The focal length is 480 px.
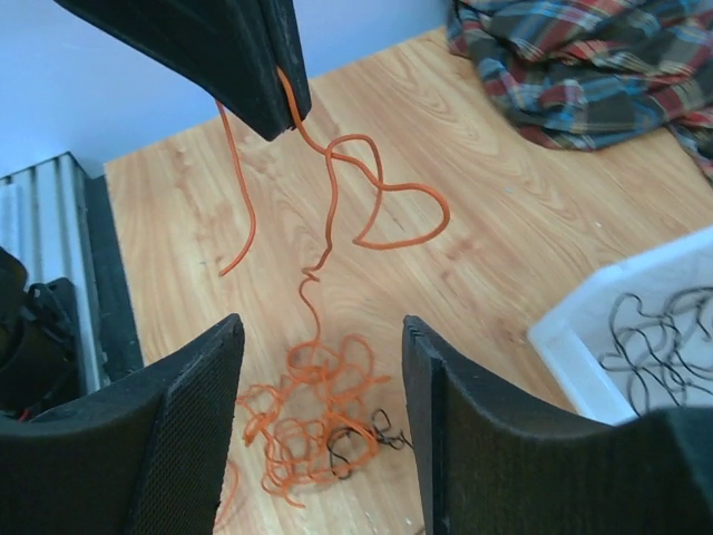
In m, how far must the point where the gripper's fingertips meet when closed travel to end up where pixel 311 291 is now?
0.27

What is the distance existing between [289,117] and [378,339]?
25.3cm

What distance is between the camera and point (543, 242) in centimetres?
41.1

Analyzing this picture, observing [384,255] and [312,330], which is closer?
[312,330]

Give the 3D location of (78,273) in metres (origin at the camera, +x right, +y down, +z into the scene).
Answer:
(-0.273, 0.006, 0.460)

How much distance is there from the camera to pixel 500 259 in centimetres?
40.6

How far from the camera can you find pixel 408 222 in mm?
443

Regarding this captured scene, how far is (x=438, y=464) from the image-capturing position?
9.9cm

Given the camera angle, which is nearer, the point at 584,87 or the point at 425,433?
the point at 425,433

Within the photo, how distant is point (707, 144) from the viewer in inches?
17.12

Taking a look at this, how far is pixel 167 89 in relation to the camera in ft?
1.89

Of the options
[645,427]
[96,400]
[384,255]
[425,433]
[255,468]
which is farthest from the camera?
[384,255]

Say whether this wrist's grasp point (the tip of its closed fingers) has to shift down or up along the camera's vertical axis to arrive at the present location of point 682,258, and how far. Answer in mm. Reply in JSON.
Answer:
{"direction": "up", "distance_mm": 25}

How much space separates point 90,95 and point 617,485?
639 mm

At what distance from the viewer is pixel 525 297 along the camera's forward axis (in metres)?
0.38

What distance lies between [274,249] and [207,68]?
1.021ft

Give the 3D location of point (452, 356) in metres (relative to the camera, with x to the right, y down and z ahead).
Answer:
(0.022, 0.020, 0.109)

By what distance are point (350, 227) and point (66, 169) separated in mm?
370

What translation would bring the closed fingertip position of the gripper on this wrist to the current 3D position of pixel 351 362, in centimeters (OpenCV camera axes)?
(0.6, 5.4, 22.0)

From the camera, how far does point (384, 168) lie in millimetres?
487

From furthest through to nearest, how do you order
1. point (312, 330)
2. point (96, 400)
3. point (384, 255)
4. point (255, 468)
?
1. point (384, 255)
2. point (312, 330)
3. point (255, 468)
4. point (96, 400)

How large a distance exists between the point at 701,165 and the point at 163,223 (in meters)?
0.51

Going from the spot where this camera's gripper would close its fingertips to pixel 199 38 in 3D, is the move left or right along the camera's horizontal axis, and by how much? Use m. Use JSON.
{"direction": "left", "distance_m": 0.033}

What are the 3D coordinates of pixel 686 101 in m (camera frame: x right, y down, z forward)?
(0.309, -0.155, 0.452)

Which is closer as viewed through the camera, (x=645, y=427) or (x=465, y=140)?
(x=645, y=427)

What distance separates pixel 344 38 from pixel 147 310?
1.406ft

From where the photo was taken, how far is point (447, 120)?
51.7 cm
